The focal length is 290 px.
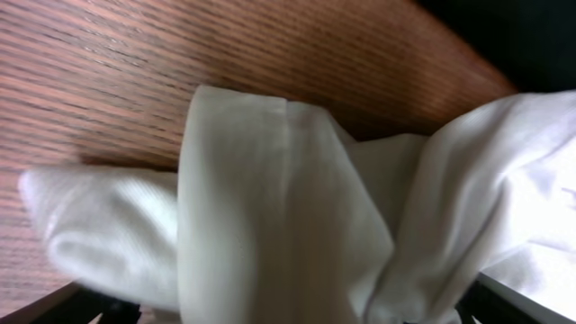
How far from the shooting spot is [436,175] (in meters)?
0.100

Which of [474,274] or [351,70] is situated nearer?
[474,274]

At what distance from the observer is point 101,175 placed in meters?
0.084

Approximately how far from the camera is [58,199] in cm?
8.1

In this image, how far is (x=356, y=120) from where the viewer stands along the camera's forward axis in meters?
0.102

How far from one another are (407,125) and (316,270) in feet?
0.202

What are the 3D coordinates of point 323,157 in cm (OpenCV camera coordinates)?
(1.1, -0.1, 9.1)

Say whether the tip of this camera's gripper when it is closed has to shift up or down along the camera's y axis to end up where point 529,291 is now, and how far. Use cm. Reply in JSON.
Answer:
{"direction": "down", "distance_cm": 1.8}

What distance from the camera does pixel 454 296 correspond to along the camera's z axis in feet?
0.263

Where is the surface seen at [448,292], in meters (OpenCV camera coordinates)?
(0.046, 0.037, 0.083)

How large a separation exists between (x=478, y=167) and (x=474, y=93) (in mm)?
30

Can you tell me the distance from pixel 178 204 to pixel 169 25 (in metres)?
0.050

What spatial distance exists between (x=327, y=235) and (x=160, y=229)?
4.8 cm

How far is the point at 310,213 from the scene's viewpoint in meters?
0.087

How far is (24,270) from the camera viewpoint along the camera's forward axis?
9.1 centimetres

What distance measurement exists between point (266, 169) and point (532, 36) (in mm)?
92

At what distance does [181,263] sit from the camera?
0.265 feet

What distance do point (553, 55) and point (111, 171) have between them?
141mm

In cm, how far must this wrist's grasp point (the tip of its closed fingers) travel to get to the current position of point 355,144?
4.7

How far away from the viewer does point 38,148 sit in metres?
0.082

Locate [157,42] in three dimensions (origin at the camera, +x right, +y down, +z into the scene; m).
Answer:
(-0.036, -0.033, 0.081)

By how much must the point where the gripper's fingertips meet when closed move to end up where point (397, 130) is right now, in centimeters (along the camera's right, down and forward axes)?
(4.1, -4.5, 1.1)

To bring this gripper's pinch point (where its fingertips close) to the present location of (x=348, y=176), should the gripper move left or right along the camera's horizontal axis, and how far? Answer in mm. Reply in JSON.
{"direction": "right", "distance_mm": 20}
